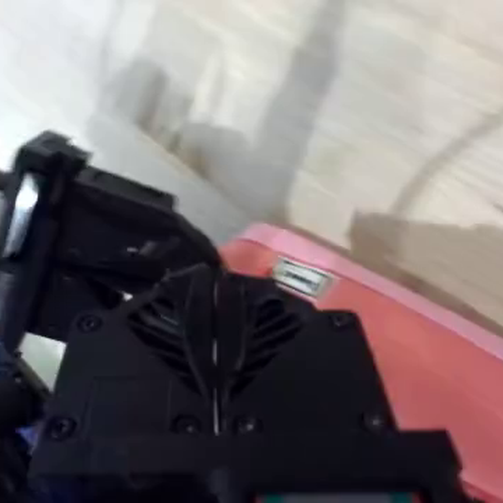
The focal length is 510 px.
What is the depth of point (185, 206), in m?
0.380
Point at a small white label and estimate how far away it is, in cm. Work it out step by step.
Location: (303, 278)
Endpoints: (274, 266), (326, 287)
Span in the image = √((326 - 274)² + (287 - 266)²) = 56 px
Real span ≈ 3.2 cm
Depth = focal length · real span / span in the image = 510 · 3.2 / 56 = 29.1 cm
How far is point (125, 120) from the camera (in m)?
0.398
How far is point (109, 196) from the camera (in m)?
0.243
